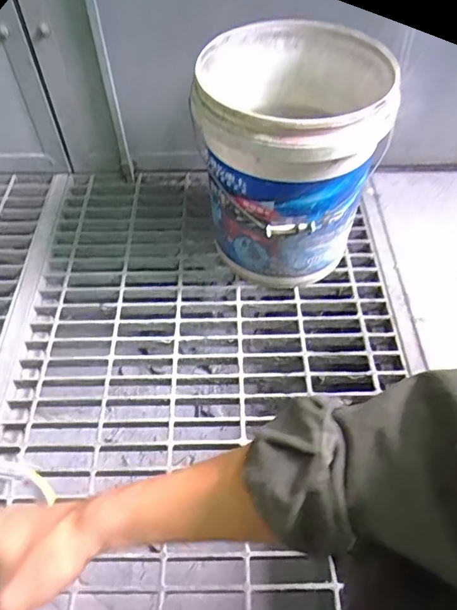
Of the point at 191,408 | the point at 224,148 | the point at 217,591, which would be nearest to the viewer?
the point at 217,591

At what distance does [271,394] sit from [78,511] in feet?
1.58

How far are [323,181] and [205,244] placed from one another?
1.171 feet

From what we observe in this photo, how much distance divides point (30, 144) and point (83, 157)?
120 millimetres

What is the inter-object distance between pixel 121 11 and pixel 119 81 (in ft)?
0.48

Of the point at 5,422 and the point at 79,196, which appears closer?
the point at 5,422

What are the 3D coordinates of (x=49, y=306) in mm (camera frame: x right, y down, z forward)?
(-337, 4, 902)

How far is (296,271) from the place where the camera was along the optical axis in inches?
34.39

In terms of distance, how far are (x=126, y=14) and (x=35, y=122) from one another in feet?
1.03

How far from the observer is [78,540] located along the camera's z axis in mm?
318

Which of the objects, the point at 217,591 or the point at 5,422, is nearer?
the point at 217,591

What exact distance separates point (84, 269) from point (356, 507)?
2.559 feet

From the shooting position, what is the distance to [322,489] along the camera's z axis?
0.917 feet

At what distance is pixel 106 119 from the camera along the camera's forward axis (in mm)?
1008

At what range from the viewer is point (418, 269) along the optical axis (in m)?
1.18

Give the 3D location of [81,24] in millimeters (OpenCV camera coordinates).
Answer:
(-265, -508, 867)

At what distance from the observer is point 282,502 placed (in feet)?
0.94

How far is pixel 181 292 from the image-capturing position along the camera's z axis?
0.91 metres

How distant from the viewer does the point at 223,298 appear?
906mm

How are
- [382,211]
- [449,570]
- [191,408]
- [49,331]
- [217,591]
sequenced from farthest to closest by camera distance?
[382,211]
[49,331]
[191,408]
[217,591]
[449,570]

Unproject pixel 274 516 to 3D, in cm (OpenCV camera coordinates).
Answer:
(2.8, 12.8, 29.0)

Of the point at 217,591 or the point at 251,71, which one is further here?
the point at 251,71

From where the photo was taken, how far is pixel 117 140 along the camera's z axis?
3.429 feet
